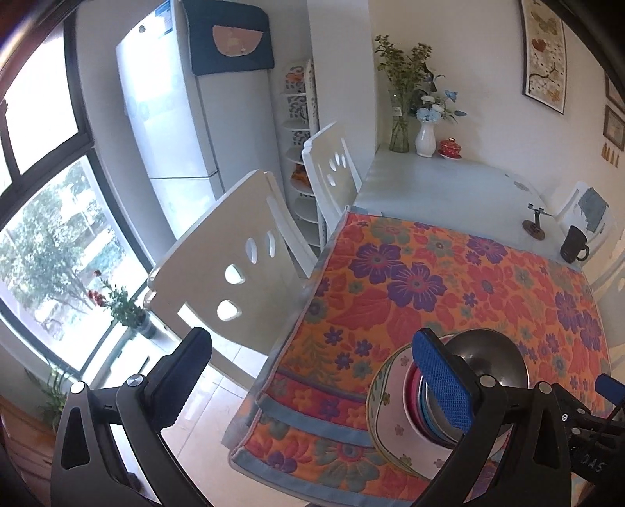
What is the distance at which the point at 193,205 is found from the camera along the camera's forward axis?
40.41 inches

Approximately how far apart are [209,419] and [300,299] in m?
0.900

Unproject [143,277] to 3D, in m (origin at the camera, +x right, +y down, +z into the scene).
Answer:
(-1.220, 0.123, 1.457)

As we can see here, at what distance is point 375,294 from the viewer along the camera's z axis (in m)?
0.397

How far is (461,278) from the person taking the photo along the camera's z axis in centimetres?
40.0

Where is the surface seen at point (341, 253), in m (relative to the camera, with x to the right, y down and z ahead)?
(0.064, -0.013, 0.476)

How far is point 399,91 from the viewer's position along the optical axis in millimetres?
768

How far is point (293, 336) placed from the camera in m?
0.351

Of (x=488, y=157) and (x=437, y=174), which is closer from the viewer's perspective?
(x=437, y=174)

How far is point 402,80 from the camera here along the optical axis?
74.3cm

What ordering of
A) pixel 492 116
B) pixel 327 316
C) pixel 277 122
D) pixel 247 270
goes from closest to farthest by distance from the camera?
pixel 327 316
pixel 247 270
pixel 492 116
pixel 277 122

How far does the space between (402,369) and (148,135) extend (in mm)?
1258

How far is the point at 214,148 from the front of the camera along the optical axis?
837 mm

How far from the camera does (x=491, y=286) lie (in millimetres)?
375

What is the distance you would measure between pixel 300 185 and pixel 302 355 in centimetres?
104.5

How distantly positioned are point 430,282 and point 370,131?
2.400 feet

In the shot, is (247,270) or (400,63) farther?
(400,63)

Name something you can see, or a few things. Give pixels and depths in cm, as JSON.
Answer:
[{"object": "fridge", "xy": [187, 129], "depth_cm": 72.5}, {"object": "plate", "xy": [395, 429], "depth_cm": 20.8}, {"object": "steel bowl", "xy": [488, 358], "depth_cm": 17.7}]
